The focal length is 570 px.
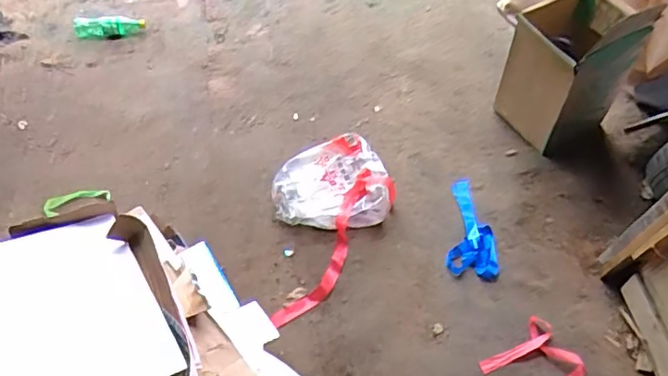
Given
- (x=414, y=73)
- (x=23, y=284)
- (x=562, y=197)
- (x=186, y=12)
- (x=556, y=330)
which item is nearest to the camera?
(x=23, y=284)

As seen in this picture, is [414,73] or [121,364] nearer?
[121,364]

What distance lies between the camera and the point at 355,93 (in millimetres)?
1709

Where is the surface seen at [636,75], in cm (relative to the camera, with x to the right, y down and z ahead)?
(86.9, -32.4, 163.4)

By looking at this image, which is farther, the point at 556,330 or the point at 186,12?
the point at 186,12

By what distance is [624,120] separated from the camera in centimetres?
167.2

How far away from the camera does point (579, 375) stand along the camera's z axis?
1203 mm

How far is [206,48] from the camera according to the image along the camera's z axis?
182.4cm

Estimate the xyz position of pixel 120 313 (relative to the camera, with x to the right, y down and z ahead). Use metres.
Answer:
(-0.408, 0.240, 1.086)

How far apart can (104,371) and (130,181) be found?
632 mm

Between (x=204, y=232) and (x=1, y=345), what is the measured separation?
0.53 m

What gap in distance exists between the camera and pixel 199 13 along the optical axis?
1957 millimetres

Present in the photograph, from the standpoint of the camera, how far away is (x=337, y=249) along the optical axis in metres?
1.38

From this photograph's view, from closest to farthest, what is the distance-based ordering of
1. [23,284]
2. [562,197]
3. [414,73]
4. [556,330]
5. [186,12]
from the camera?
[23,284] < [556,330] < [562,197] < [414,73] < [186,12]

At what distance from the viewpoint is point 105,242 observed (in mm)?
1078

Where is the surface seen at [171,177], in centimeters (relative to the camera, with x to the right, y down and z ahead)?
(-43.6, -2.9, 152.4)

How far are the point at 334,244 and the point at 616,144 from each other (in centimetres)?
85.9

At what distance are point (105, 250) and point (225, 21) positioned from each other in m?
1.09

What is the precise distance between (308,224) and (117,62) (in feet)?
3.23

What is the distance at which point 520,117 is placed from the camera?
1.58m

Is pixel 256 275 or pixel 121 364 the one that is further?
pixel 256 275

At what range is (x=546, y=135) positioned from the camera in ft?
5.01

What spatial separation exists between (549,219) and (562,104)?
290mm
